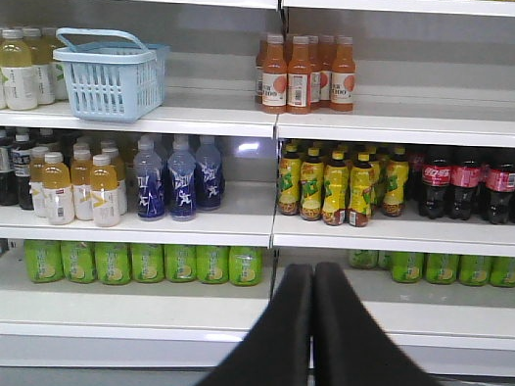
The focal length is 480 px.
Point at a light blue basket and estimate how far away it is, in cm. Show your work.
Pixel: (104, 90)
Edge pixels: (63, 73), (164, 78)
Span in pixels = √((164 − 63)² + (78 − 73)²) = 101 px
Real span ≈ 25.0 cm
Depth = focal length × real span ÷ span in pixels = 480 × 25.0 ÷ 101 = 118.8 cm
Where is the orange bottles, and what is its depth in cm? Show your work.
Pixel: (299, 73)
Edge pixels: (299, 35), (299, 113)
Span in pixels = 113 − 35 = 78 px
Real span ≈ 19.4 cm
Depth = focal length × real span ÷ span in pixels = 480 × 19.4 ÷ 78 = 119.4 cm
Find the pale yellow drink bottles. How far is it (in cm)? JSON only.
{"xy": [21, 66], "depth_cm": 113.3}
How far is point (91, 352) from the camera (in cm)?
132.9
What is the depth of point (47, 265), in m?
1.437
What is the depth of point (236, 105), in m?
1.336
